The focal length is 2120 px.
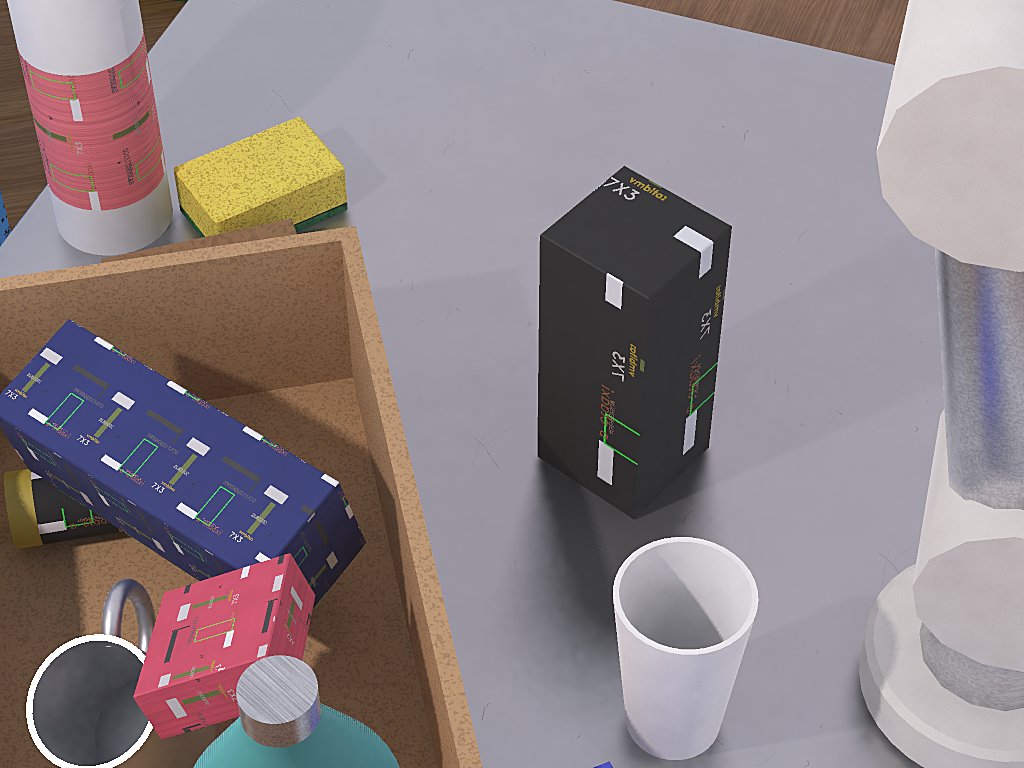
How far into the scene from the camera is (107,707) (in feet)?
3.652

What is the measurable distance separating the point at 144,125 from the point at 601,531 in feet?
1.261

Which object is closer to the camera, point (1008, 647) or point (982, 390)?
point (982, 390)

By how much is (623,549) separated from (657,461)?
0.054 m

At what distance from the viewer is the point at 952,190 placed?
0.828 metres

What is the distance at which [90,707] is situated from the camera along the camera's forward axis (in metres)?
1.099

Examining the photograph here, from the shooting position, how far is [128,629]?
1170mm

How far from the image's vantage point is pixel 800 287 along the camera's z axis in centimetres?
135.0

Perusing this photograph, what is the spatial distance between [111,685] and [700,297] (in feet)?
1.224

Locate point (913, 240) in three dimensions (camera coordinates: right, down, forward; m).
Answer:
(0.262, -0.093, 1.379)

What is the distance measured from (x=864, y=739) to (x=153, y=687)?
0.383 m

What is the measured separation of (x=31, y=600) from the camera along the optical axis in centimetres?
118.3

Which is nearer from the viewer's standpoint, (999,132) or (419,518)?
(999,132)

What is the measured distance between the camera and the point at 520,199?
1405mm

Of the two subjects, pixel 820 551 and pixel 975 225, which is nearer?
pixel 975 225

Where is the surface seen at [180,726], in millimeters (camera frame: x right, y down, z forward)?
(-157, 162, 1001)

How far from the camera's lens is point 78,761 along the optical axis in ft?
3.480
